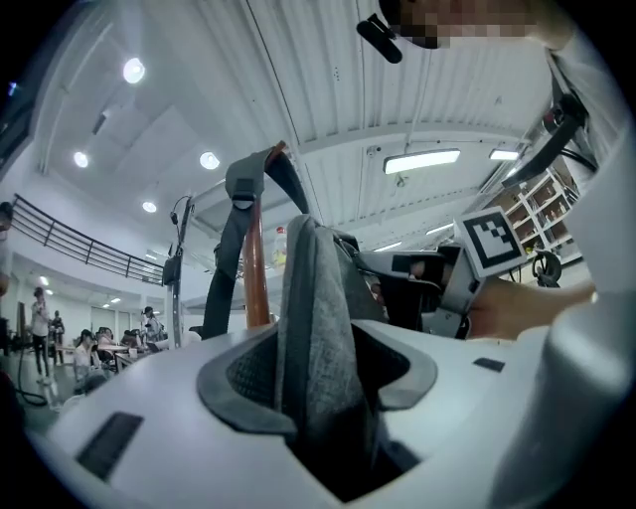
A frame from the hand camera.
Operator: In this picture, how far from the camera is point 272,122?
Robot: Point 272,122 sits about 42.9 inches away.
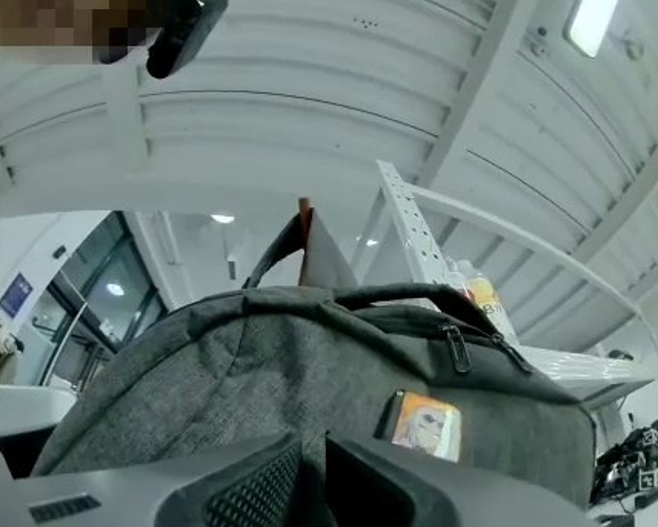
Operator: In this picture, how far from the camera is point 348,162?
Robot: Point 348,162 sits about 59.0 inches away.
